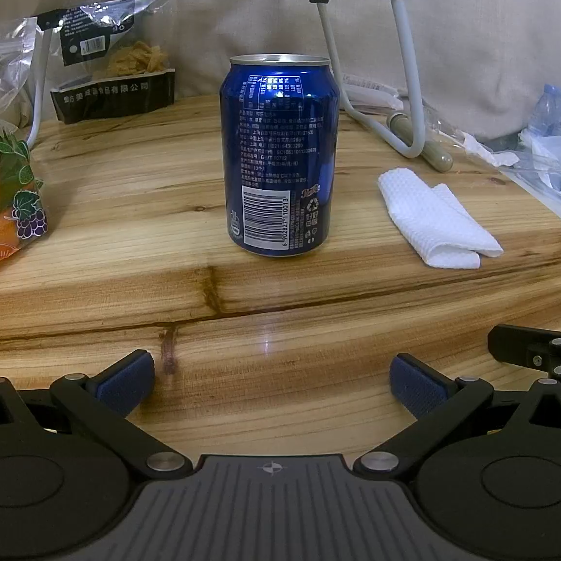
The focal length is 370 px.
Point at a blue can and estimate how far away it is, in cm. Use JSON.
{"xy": [278, 100], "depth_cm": 15.9}
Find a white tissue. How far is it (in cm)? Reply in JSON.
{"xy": [435, 224], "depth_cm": 22.6}
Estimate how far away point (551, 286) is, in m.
0.195
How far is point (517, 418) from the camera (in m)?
0.064
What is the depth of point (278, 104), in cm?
16.0
